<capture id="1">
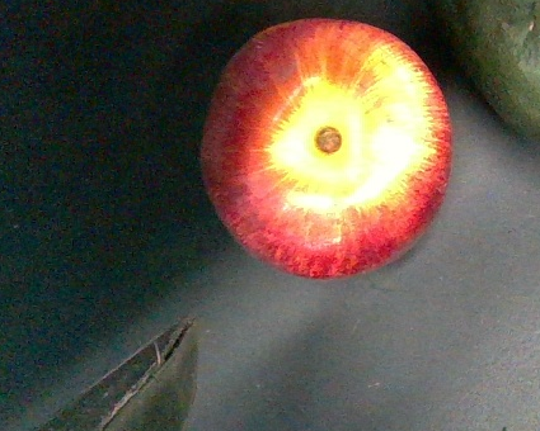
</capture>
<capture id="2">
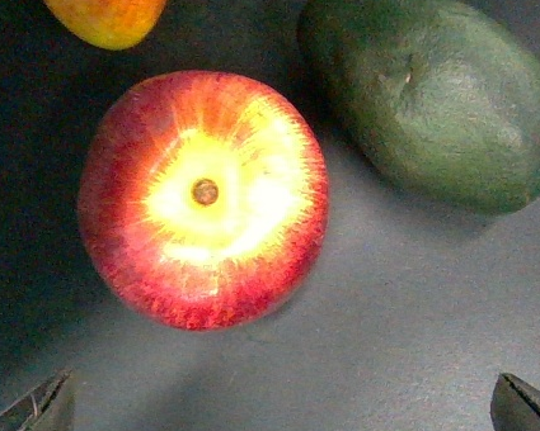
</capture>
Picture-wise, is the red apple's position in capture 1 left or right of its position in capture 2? right
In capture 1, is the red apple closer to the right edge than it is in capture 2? yes
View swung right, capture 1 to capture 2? yes
